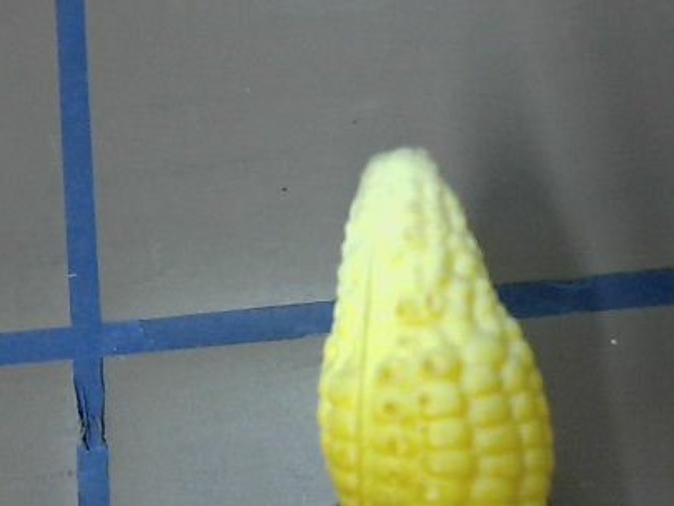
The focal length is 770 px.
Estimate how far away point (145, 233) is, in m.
0.237
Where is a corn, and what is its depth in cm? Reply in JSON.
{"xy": [438, 443], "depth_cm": 12.6}
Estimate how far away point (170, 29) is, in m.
0.243
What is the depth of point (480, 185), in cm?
22.2
